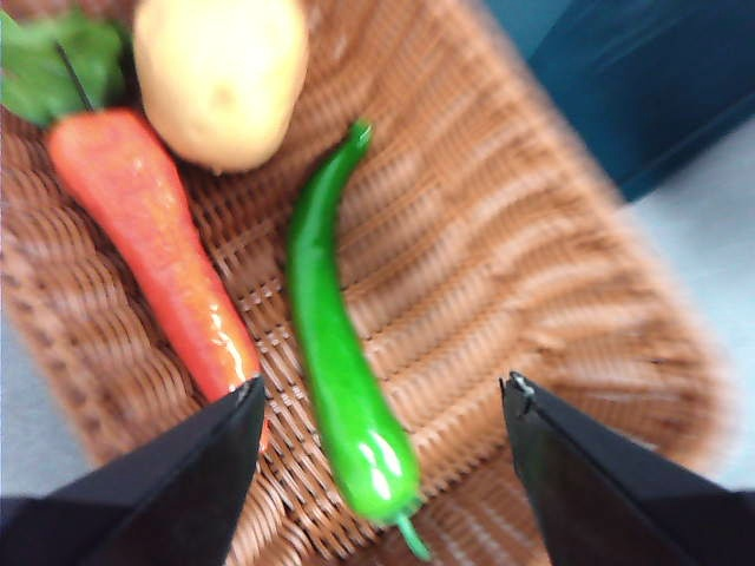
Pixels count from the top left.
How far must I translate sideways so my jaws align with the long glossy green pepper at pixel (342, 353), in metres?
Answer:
I'd say 0.017 metres left.
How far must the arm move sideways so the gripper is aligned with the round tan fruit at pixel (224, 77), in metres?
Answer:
Something like 0.057 metres left.
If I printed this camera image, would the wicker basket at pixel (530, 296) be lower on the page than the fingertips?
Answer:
No.
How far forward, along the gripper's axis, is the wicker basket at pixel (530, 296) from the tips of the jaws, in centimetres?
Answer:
11.4 centimetres.
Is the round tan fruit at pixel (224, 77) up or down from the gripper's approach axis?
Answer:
Shift up.
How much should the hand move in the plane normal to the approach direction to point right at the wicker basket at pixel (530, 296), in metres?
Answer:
The gripper should go 0.066 metres right and 0.020 metres down.
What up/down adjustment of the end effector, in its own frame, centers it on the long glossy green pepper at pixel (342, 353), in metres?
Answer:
The gripper should go 0.024 metres down.
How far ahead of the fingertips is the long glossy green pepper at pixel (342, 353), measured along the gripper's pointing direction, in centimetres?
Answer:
6.6 centimetres.
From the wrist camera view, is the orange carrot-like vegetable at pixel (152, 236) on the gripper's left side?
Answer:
Yes
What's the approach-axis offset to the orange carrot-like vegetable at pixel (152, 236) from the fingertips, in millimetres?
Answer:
Looks like 75 millimetres.
